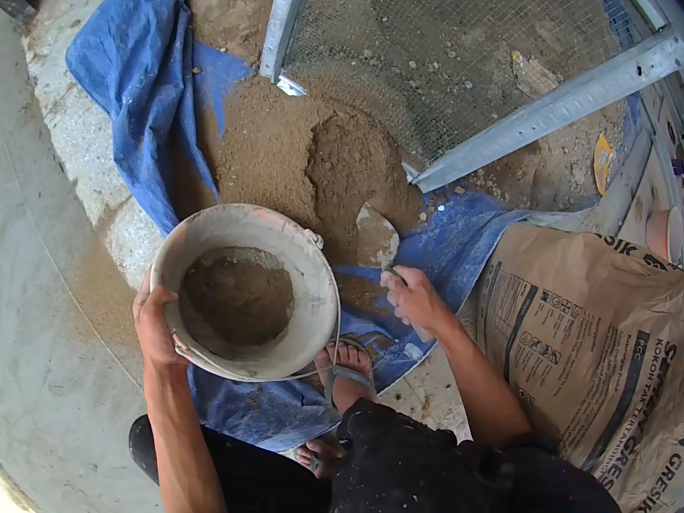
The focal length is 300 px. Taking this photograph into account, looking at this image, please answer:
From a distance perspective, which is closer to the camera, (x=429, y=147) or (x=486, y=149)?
(x=486, y=149)

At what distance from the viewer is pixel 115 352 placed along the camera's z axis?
0.508 m

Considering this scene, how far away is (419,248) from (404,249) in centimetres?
3.2

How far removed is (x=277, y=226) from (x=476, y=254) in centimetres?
38.3

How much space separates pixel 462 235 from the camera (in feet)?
1.983

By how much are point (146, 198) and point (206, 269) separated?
6.12 inches

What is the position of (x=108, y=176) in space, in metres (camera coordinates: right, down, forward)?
(-0.485, -0.181, 0.483)

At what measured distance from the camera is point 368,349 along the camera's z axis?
0.591 meters

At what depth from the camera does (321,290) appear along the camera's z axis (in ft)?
1.493

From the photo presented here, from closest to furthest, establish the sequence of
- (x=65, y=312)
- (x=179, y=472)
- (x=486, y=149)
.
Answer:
(x=179, y=472)
(x=486, y=149)
(x=65, y=312)

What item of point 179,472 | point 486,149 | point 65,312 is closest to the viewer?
point 179,472

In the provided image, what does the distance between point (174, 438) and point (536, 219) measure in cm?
82.6

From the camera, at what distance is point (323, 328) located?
41.4 centimetres

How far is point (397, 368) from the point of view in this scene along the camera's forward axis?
0.598m

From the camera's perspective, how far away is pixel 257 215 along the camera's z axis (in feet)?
1.427

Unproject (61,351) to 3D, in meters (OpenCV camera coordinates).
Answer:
(-0.698, 0.233, 0.481)

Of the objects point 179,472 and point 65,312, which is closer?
point 179,472

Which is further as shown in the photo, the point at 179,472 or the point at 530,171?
the point at 530,171

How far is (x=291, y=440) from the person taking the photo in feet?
1.820

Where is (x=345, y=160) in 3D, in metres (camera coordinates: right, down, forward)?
(0.008, -0.161, 0.490)

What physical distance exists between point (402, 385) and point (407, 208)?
378mm

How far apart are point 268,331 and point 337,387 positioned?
0.580ft

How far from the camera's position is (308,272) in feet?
1.547
